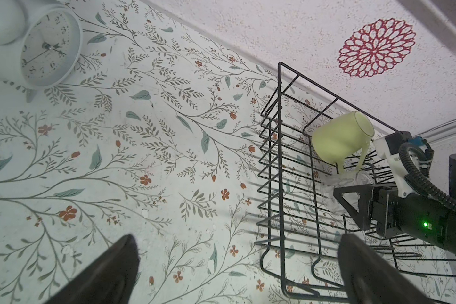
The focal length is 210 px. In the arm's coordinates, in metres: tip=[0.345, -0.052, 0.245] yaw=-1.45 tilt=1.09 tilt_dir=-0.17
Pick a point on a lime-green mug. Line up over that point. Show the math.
Lime-green mug: pixel (343, 136)
Where the gripper would land: (154, 257)
Offset right in the image ≈ 0.305 m
Offset up in the image ≈ 0.195 m
Image right, in the arm's axes = (cos(yaw), sin(yaw)) = (cos(-1.45), sin(-1.45)) = (0.121, -0.993)
Image up, in the arm's axes = (-sin(yaw), cos(yaw)) = (0.993, 0.121)
Move = offset right × image right + offset up × image up = 0.305 × (0.121, -0.993) + 0.195 × (0.993, 0.121) = (0.231, -0.279) m
New position = tip + move = (0.345, -0.052) + (0.231, -0.279) = (0.576, -0.331) m
Distance to move = √(0.231² + (-0.279)²) = 0.362 m
Lined up already (within 0.02 m)? 0.362 ≥ 0.02, so no
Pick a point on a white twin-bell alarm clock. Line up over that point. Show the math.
White twin-bell alarm clock: pixel (17, 30)
Where the gripper would land: (154, 257)
Offset right in the image ≈ -0.178 m
Offset up in the image ≈ 0.172 m
Image right, in the arm's axes = (cos(yaw), sin(yaw)) = (cos(-1.45), sin(-1.45)) = (0.121, -0.993)
Image up, in the arm's axes = (-sin(yaw), cos(yaw)) = (0.993, 0.121)
Move = offset right × image right + offset up × image up = -0.178 × (0.121, -0.993) + 0.172 × (0.993, 0.121) = (0.149, 0.198) m
New position = tip + move = (0.345, -0.052) + (0.149, 0.198) = (0.494, 0.146) m
Distance to move = √(0.149² + 0.198²) = 0.248 m
Lined up already (within 0.02 m)? 0.248 ≥ 0.02, so no
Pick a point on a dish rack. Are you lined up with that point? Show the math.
Dish rack: pixel (303, 230)
Where the gripper would land: (154, 257)
Offset right in the image ≈ 0.251 m
Offset up in the image ≈ 0.041 m
Image right, in the arm's axes = (cos(yaw), sin(yaw)) = (cos(-1.45), sin(-1.45)) = (0.121, -0.993)
Image up, in the arm's axes = (-sin(yaw), cos(yaw)) = (0.993, 0.121)
Move = offset right × image right + offset up × image up = 0.251 × (0.121, -0.993) + 0.041 × (0.993, 0.121) = (0.071, -0.244) m
New position = tip + move = (0.345, -0.052) + (0.071, -0.244) = (0.416, -0.296) m
Distance to move = √(0.071² + (-0.244)²) = 0.254 m
Lined up (within 0.02 m)? 0.254 ≥ 0.02, so no
